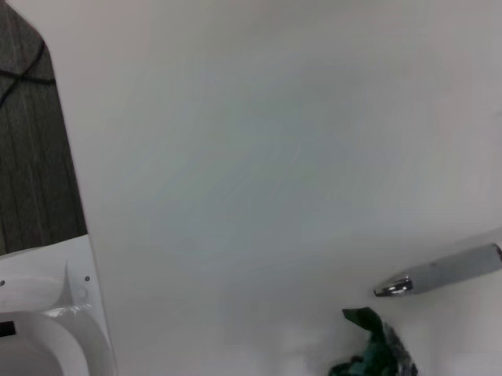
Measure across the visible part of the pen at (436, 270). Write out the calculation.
True span: about 1.1 cm
Endpoints: (434, 261), (441, 286)
Span in pixels = sqrt((441 - 434)^2 + (286 - 261)^2) = 26 px
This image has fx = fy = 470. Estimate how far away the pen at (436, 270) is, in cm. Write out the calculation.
Distance = focal length * true span / span in pixels = 470 * 1.1 / 26 = 19.9 cm
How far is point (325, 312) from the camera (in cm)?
21.2
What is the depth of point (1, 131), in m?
1.068
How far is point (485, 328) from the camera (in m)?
0.204
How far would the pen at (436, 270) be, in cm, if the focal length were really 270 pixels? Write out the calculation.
Distance = focal length * true span / span in pixels = 270 * 1.1 / 26 = 11.4 cm
